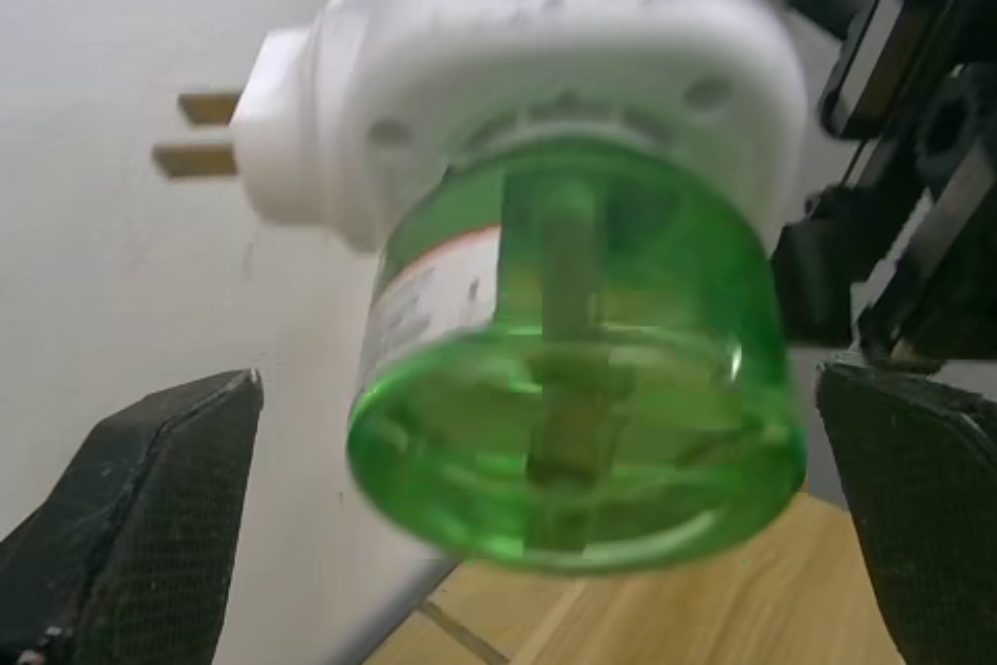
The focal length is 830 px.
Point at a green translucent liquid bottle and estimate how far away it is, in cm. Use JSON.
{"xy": [574, 408], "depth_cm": 7.9}
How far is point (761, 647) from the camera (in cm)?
34.9
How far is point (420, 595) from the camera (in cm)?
34.6
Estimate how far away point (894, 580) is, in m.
0.085
